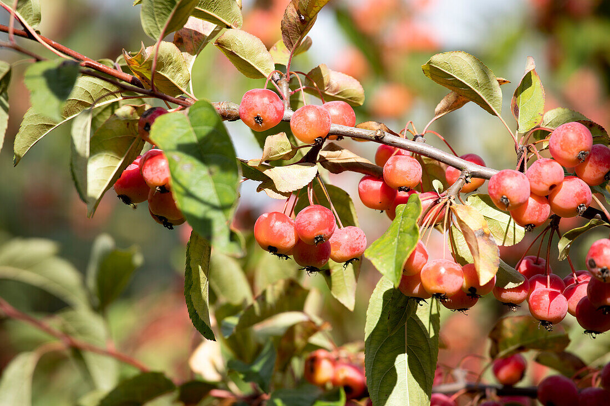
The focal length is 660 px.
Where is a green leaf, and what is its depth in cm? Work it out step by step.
Position in the image: (202, 171)
Edge pixels: (189, 108), (227, 253)
Apparent size = √((227 - 189)² + (253 - 108)²) = 150 px
Actual size ≈ 5.7 cm
Depth = focal length × actual size / apparent size = 660 × 5.7 / 150 = 25.1 cm
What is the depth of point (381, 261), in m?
0.27
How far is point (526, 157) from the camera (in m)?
0.32
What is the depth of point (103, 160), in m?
0.30
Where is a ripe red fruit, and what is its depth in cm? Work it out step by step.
Position in the image: (132, 185)
Edge pixels: (131, 204), (136, 158)
Apparent size = √((136 - 131)² + (204 - 158)²) = 46 px
Actual size ≈ 2.2 cm
Depth = focal length × actual size / apparent size = 660 × 2.2 / 46 = 31.6 cm
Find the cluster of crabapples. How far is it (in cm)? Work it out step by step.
Position in the image: (151, 179)
Edge pixels: (142, 114), (157, 222)
Apparent size = √((157 - 142)² + (222 - 114)²) = 109 px
Actual size ≈ 5.0 cm
Depth = focal length × actual size / apparent size = 660 × 5.0 / 109 = 30.3 cm
